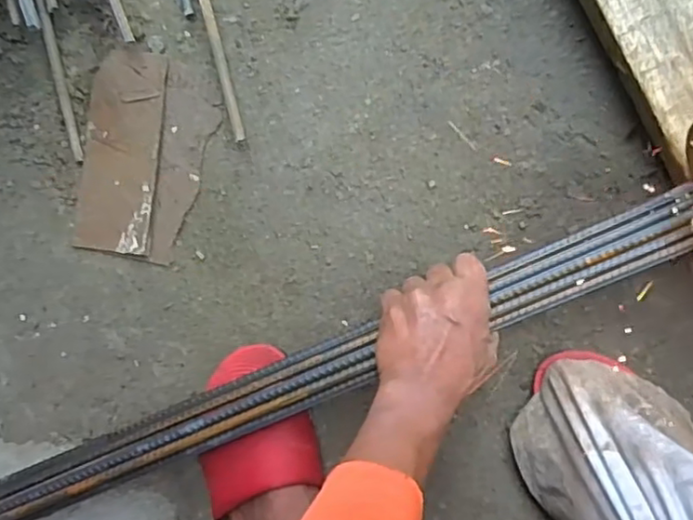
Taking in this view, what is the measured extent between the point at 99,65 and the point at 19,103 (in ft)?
0.308

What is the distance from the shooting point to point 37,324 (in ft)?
2.082

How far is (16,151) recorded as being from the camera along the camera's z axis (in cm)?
63.7

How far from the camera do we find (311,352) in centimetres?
54.2

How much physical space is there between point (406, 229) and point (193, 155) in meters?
0.221

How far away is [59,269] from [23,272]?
0.038 m

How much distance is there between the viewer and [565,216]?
59.2cm

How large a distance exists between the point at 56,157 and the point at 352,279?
32.2cm

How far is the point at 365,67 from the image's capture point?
61.7 cm

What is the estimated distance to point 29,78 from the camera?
64.6cm

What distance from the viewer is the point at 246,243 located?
623 mm

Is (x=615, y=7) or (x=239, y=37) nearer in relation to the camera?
(x=615, y=7)

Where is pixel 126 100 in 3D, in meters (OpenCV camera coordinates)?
(-0.216, -0.156, 0.624)

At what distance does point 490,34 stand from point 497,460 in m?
0.401

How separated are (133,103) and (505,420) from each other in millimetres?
471

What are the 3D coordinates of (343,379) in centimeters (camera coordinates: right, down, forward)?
(-0.2, 10.2, 53.7)

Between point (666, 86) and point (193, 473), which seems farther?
point (193, 473)

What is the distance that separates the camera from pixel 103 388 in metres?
0.628

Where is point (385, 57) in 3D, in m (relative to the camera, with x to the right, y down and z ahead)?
(0.037, -0.194, 0.615)

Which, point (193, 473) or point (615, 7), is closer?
point (615, 7)

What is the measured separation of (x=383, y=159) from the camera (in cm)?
61.0
